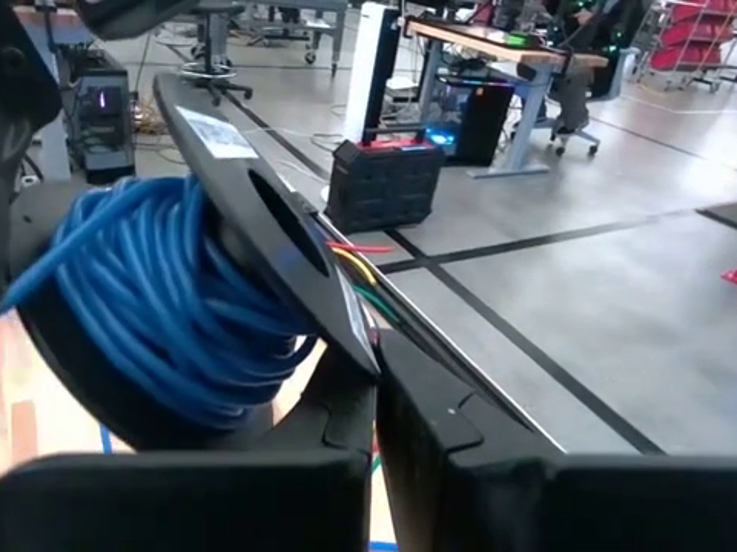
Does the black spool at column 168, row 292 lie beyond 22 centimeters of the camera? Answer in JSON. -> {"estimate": false}
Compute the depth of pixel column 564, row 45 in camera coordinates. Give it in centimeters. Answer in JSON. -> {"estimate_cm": 302.5}
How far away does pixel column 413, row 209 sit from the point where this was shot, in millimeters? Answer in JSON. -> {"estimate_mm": 2410}
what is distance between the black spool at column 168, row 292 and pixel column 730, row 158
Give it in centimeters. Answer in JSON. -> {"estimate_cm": 527.5}
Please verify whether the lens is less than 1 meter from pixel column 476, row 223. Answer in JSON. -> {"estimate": false}
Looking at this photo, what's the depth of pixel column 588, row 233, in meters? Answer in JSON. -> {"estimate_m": 2.708}
